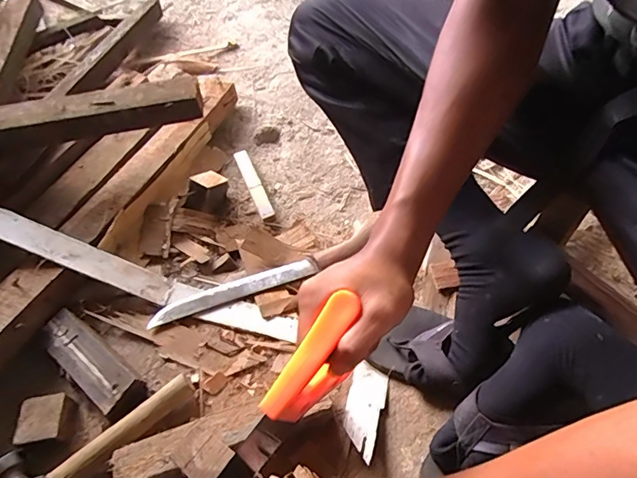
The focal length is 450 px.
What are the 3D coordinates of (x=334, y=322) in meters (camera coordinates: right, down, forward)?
(0.011, 0.058, 0.315)

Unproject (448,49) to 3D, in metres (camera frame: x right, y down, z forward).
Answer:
(0.105, -0.153, 0.363)

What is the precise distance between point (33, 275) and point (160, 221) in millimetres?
185

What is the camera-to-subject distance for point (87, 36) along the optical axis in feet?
3.44

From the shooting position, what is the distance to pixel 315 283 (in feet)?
1.10

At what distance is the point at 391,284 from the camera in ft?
1.08

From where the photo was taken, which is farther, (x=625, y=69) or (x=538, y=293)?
(x=538, y=293)

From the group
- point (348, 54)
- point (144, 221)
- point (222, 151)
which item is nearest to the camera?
point (348, 54)

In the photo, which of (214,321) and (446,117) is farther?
(214,321)

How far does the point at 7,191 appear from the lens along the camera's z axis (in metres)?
0.66

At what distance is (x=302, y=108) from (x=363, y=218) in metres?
0.32

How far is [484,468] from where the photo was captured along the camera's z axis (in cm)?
28.8

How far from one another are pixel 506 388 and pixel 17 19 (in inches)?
44.07

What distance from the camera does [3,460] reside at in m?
0.50

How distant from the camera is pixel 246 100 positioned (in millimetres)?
952

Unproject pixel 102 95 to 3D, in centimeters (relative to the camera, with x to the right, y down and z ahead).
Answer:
(-31.7, -21.1, 66.9)

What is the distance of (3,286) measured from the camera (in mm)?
588

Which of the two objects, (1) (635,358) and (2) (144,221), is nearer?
(1) (635,358)

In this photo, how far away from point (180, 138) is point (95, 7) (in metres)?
0.67

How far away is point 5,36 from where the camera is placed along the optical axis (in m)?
0.89

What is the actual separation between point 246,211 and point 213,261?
123mm

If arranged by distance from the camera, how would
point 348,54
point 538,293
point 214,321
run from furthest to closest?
point 214,321 → point 348,54 → point 538,293
